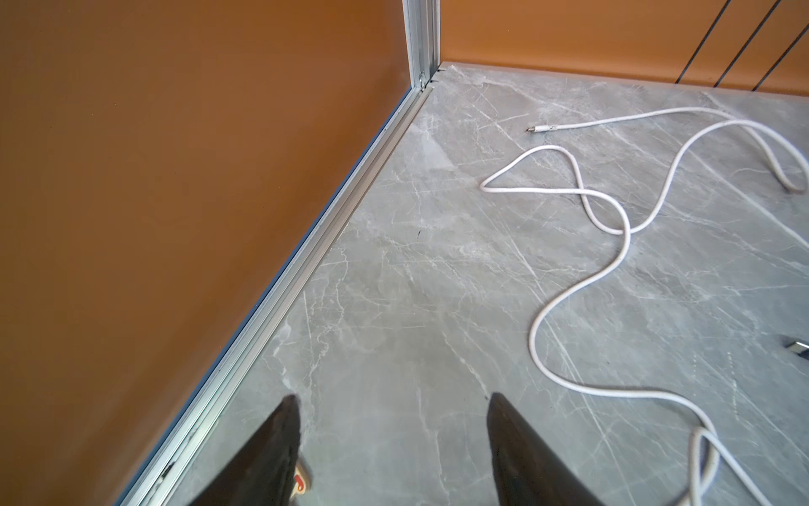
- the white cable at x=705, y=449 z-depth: 16.7 cm
